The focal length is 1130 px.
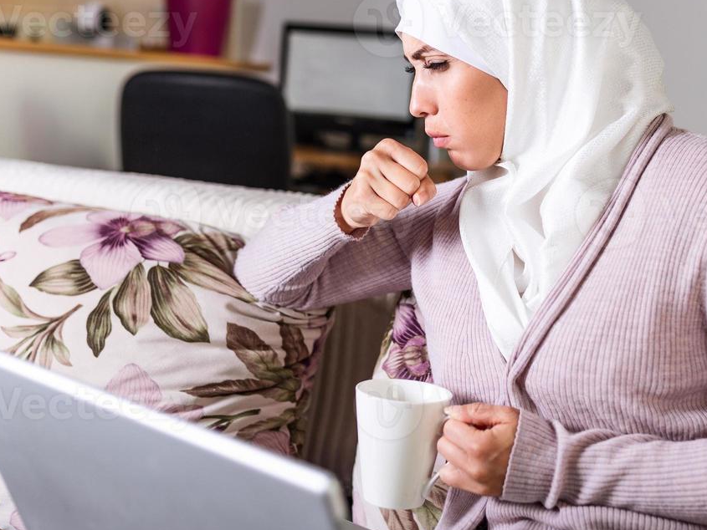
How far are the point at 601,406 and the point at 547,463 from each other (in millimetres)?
90

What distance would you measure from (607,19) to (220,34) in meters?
3.64

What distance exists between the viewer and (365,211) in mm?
1267

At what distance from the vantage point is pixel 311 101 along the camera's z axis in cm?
432

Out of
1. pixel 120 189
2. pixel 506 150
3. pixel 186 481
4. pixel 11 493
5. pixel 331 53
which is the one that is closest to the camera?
pixel 186 481

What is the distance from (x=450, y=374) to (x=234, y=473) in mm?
546

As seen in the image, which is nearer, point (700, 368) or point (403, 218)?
point (700, 368)

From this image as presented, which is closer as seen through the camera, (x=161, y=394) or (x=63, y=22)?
(x=161, y=394)

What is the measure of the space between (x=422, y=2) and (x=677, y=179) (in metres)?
0.33

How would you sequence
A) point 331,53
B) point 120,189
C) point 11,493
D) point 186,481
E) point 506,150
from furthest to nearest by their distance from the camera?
point 331,53 → point 120,189 → point 506,150 → point 11,493 → point 186,481

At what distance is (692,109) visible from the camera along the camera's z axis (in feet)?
11.7

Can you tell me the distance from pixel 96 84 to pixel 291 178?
122 centimetres

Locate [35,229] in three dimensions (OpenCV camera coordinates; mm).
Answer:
(-413, -47, 1507)

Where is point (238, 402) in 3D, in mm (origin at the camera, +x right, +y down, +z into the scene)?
(-142, 171, 1423)

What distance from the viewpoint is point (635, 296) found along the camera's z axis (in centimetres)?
107

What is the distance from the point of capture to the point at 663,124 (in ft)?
3.84

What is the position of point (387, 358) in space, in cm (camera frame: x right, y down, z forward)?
(4, 12, 140)

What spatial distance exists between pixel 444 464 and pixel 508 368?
12 centimetres

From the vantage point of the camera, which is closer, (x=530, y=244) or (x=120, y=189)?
(x=530, y=244)

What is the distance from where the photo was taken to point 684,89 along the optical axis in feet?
11.8

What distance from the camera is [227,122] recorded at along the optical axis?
3089 millimetres

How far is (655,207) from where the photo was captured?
1.08 meters

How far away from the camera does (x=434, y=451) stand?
103 centimetres
